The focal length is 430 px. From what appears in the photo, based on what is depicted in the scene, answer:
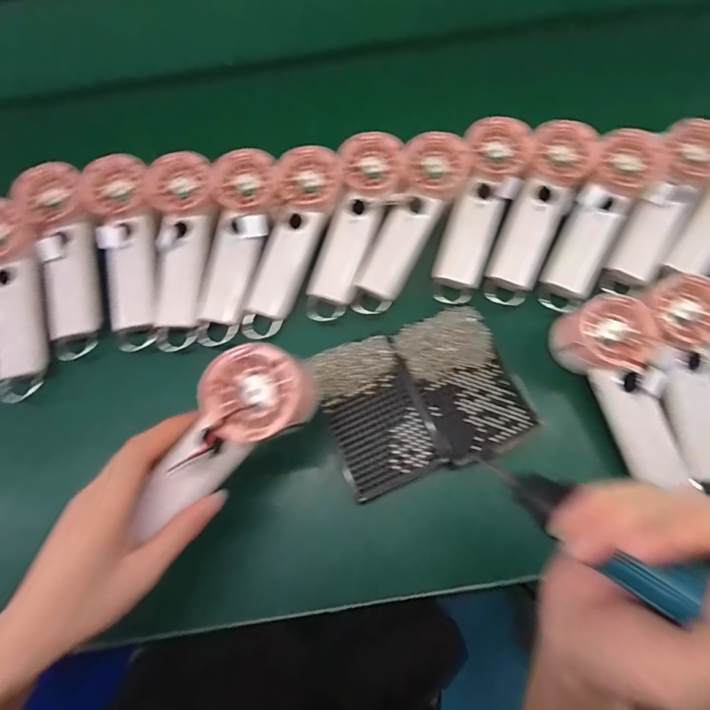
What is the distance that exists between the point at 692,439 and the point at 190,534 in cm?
41.0

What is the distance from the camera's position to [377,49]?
0.61 m

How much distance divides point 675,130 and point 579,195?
0.380ft

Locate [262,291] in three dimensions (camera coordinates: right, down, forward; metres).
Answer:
(-0.093, -0.063, 0.427)

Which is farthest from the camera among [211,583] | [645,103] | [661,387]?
[645,103]

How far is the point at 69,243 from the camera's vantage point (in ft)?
1.39

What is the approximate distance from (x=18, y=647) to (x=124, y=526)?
0.08 m

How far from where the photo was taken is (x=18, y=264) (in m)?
0.42

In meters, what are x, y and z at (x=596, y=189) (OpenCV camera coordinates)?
(0.239, -0.164, 0.422)

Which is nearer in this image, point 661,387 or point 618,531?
point 618,531

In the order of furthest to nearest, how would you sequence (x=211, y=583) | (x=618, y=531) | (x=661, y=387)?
(x=211, y=583) > (x=661, y=387) > (x=618, y=531)

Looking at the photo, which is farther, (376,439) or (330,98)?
(330,98)

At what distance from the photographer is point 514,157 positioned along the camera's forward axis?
1.420ft

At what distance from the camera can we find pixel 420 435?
1.262 feet

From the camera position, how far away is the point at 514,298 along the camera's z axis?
0.42m

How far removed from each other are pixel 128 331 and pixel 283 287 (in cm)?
15.6

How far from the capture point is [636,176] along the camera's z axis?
427 mm

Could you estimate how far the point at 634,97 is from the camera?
60.0 cm

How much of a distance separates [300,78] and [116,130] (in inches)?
11.27

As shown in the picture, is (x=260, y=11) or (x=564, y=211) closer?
(x=564, y=211)

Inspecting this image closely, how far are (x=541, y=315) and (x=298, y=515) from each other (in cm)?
31.8

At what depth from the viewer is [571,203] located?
43.2 centimetres

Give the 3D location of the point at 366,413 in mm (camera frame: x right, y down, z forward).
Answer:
(10, 54, 392)
